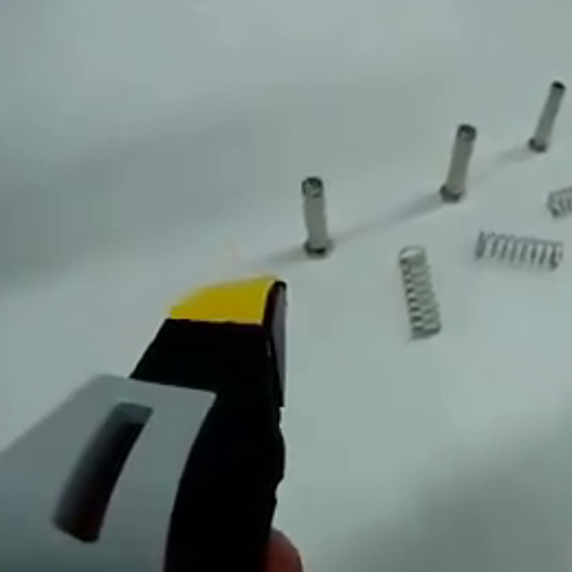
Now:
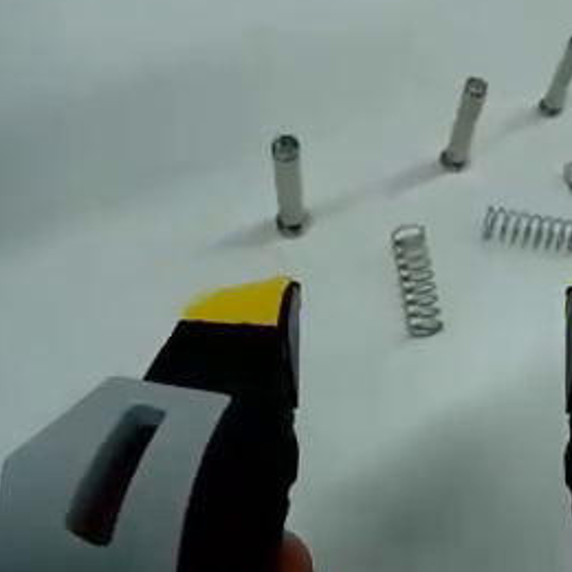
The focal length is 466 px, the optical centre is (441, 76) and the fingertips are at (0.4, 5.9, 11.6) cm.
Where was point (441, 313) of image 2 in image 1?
[439, 317]
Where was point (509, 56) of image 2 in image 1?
[507, 93]
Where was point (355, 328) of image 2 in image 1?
[369, 331]
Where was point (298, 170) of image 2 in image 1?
[322, 204]
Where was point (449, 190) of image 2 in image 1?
[447, 217]
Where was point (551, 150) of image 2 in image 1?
[537, 182]
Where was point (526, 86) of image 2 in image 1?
[517, 126]
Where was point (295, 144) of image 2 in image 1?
[320, 183]
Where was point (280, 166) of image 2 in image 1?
[309, 201]
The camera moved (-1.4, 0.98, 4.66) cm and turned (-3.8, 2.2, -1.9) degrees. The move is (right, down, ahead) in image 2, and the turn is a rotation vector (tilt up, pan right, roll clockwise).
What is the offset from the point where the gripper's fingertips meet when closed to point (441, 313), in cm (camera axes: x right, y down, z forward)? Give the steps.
In image 1: (439, 317)
Lens distortion: too large to triangulate
Depth by eye ≈ 18.8 cm
Right of the camera ≈ 0.0 cm
Down from the camera ≈ 10.5 cm
Offset = (right, down, depth) − fingertips = (0.0, 10.5, 18.8) − (0.4, 5.9, 11.6) = (-0.4, 4.6, 7.2) cm
Between the fingers? no
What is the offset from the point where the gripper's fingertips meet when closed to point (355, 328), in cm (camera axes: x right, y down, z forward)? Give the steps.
In image 1: (369, 331)
Lens distortion: too large to triangulate
Depth by eye ≈ 17.4 cm
Right of the camera ≈ -3.6 cm
Down from the camera ≈ 10.7 cm
Offset = (right, down, depth) − fingertips = (-3.6, 10.7, 17.4) − (0.4, 5.9, 11.6) = (-4.0, 4.8, 5.8) cm
Between the fingers? no
